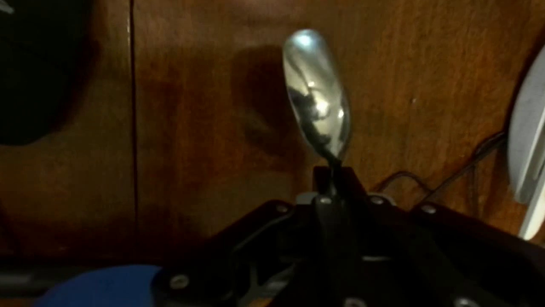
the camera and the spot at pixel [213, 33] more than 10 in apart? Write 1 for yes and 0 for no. 0
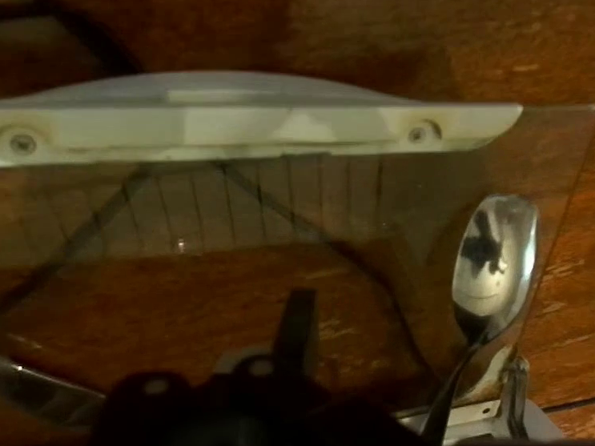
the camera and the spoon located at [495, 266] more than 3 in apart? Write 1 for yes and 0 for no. 1
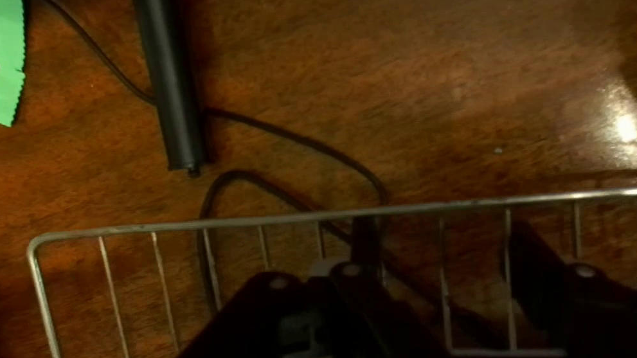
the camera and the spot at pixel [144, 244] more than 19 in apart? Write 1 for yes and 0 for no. 0
